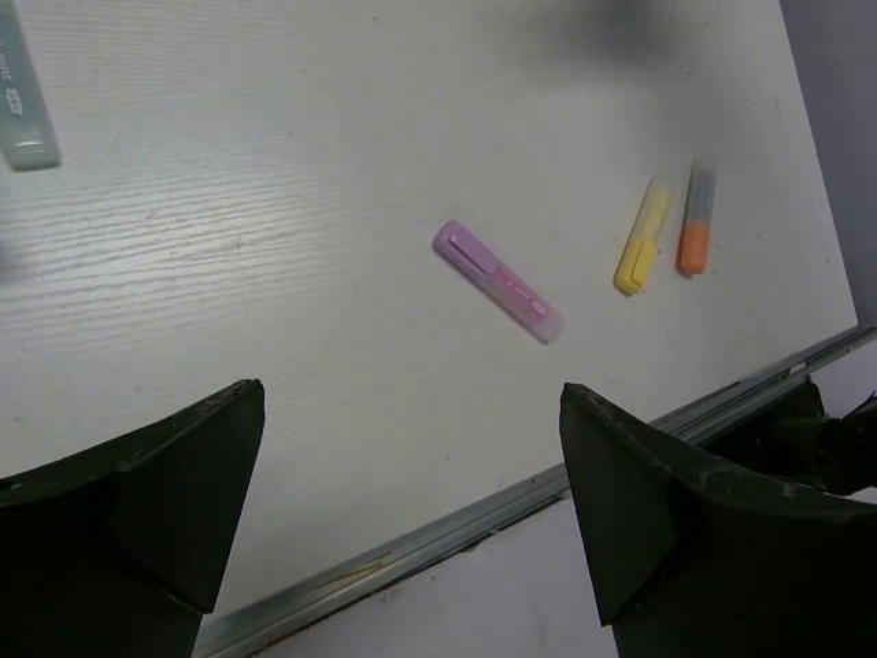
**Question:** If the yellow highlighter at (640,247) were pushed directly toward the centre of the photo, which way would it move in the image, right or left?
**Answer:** Left

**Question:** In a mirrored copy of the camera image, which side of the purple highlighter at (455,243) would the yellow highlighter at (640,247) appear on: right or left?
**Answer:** Left

